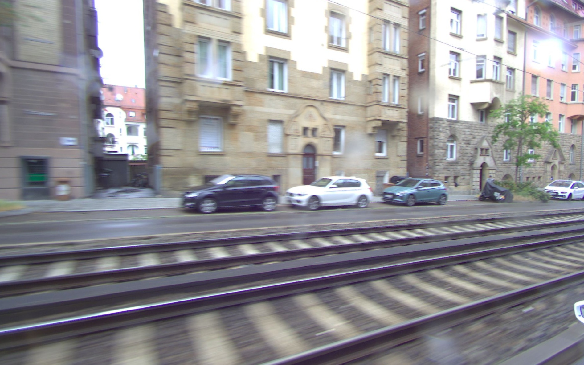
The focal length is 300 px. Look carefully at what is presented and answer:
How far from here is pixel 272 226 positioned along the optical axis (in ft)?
25.3

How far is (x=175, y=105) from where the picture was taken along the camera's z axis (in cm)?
1470

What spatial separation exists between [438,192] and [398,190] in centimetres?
291

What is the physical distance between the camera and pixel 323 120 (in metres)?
18.8

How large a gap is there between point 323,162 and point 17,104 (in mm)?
14548

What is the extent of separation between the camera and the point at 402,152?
22.2 meters

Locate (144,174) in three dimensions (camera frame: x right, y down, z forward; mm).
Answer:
(-11866, -592, 24498)

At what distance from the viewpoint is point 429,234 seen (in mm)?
7650

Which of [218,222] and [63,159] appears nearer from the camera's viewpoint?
[218,222]

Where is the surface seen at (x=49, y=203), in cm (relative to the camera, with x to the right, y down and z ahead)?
(-803, 67, 1014)

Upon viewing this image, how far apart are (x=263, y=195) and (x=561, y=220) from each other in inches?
446

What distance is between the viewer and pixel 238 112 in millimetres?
15841

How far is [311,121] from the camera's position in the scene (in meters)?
18.4

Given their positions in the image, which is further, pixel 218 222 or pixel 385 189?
pixel 385 189

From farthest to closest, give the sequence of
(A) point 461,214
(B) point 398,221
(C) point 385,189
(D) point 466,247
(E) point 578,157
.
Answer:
(E) point 578,157 → (C) point 385,189 → (A) point 461,214 → (B) point 398,221 → (D) point 466,247

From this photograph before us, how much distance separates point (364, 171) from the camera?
20575 millimetres

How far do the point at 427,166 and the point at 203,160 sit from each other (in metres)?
17.7

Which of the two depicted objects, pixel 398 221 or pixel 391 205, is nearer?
pixel 398 221

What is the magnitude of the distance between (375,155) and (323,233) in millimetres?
14509

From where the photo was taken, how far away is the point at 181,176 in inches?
592

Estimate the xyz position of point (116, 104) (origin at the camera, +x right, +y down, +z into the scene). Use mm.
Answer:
(-31797, -13608, 55194)

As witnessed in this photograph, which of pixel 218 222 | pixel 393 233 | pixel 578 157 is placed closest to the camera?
pixel 393 233

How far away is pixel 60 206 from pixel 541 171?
4110cm
